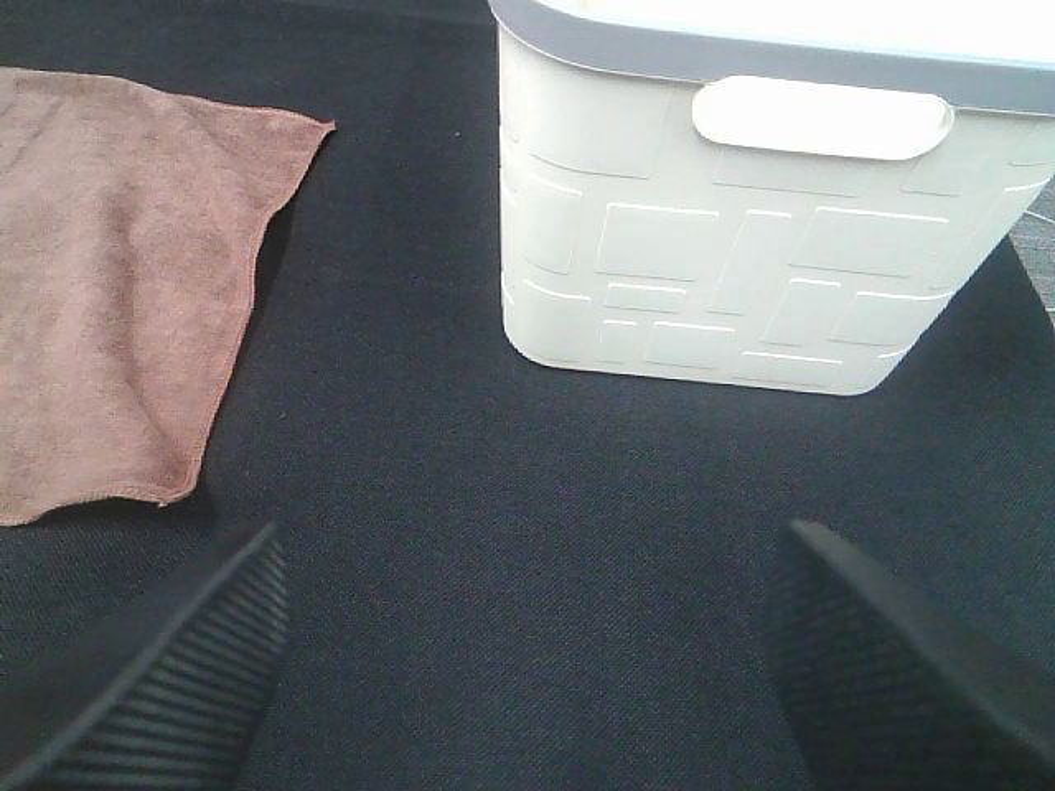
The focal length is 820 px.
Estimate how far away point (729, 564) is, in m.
0.36
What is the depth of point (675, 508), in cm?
37.6
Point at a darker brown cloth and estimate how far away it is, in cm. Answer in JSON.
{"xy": [140, 193], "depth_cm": 47.4}
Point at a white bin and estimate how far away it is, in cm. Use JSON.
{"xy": [755, 188], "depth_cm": 31.5}
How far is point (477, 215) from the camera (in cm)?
48.8
